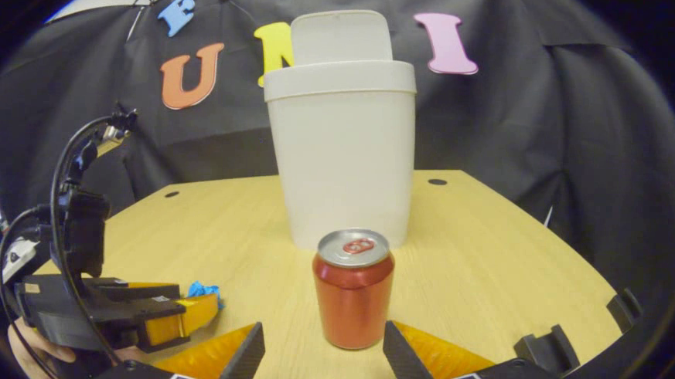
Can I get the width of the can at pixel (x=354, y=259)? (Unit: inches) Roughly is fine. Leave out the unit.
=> 2
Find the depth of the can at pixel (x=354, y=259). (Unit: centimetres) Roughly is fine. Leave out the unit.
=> 18
